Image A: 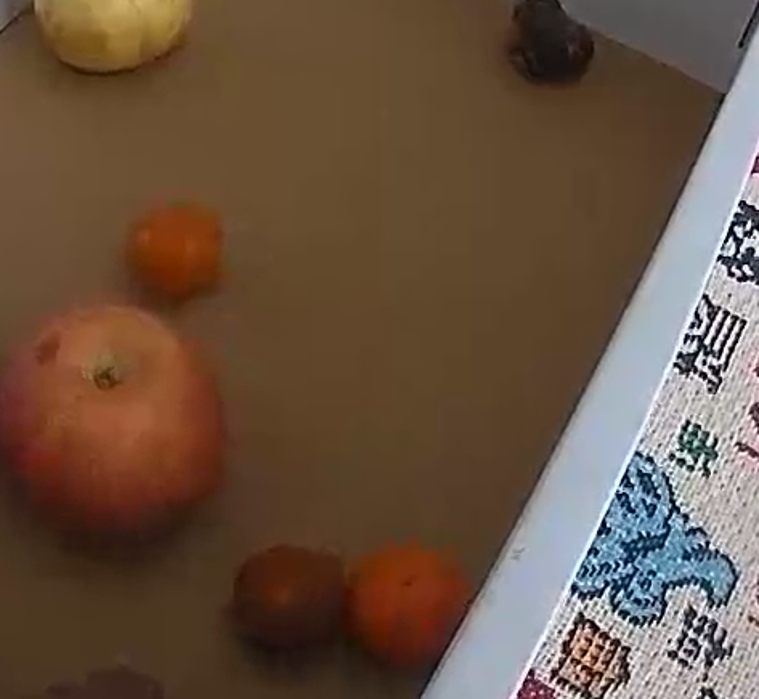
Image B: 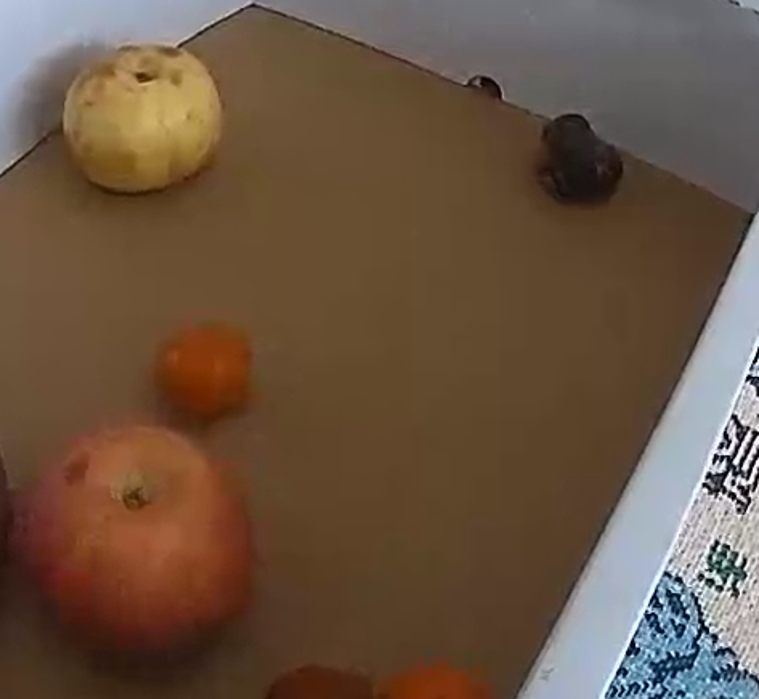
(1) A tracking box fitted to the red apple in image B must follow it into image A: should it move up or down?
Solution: Up
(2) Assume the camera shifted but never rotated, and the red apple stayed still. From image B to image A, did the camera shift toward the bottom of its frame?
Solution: Yes
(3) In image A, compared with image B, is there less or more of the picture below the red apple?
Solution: More
